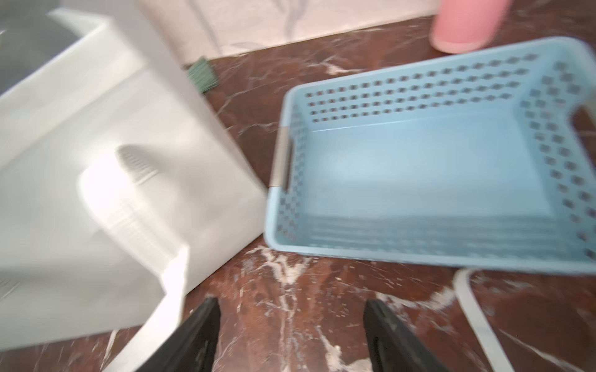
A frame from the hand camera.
tcp to the blue basket at (x=441, y=169) along the approach axis, how far
(Unit: millimeters) Answer: 190
Can you see if the blue basket at (x=441, y=169) is left of the fingertips? (yes/no) Answer: no
